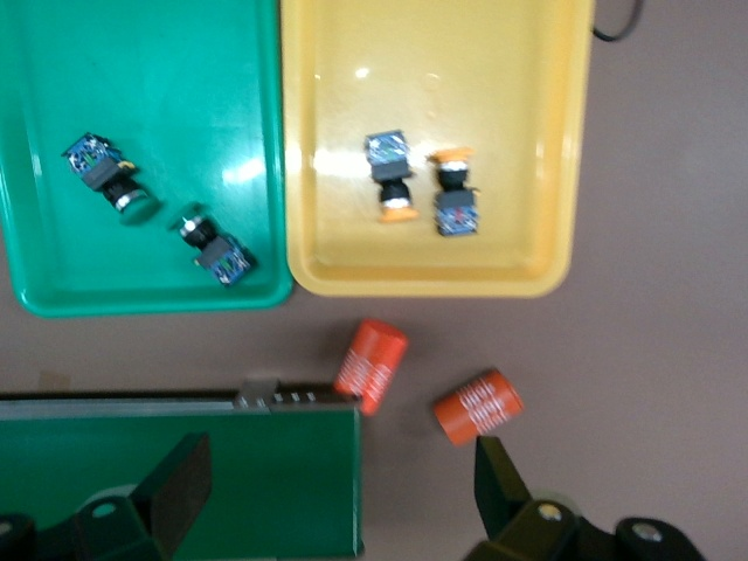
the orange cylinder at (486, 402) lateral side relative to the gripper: right
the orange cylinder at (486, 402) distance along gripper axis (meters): 0.273
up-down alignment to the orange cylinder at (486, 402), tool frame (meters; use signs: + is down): 0.092
